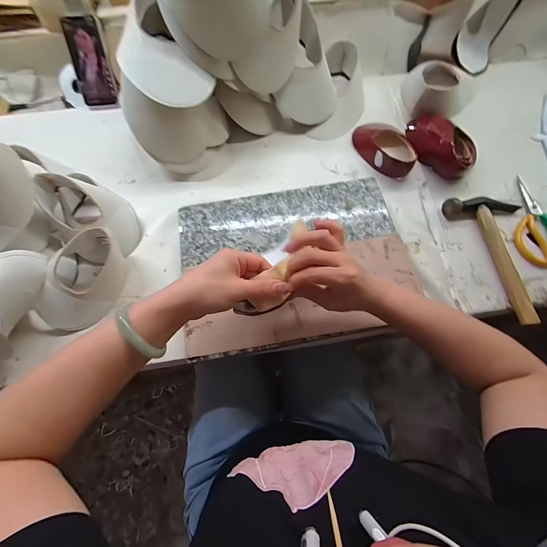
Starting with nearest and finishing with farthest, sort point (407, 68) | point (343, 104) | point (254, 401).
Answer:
point (254, 401) < point (343, 104) < point (407, 68)

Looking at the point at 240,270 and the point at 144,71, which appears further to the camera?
the point at 144,71

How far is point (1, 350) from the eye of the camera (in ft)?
1.268

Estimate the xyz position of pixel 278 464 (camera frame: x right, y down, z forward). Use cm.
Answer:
(0.6, 19.5, 26.6)

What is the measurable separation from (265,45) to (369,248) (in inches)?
15.89

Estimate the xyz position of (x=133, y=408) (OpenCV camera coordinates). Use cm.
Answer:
(-54.3, 52.5, 100.8)

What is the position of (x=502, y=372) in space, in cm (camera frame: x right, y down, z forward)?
(25.8, 11.1, 29.2)

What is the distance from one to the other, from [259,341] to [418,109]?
0.604m

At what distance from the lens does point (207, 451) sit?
44.6 centimetres

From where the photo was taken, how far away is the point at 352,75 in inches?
23.28

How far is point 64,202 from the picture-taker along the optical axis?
47.0 centimetres

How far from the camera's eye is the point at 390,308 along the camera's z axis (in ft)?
1.035

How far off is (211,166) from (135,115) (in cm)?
15.1

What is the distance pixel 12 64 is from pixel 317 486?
3.371 ft

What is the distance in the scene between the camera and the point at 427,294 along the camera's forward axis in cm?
42.4

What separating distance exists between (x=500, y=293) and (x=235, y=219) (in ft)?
1.543

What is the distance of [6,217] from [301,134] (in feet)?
1.782

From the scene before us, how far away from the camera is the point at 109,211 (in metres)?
0.450

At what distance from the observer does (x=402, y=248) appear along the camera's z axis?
0.446 metres

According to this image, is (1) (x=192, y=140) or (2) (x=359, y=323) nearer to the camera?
(2) (x=359, y=323)

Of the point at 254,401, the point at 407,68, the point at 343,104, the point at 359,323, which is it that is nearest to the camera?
the point at 359,323

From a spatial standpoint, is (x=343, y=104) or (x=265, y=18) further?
(x=343, y=104)

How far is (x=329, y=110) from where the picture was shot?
1.845 feet
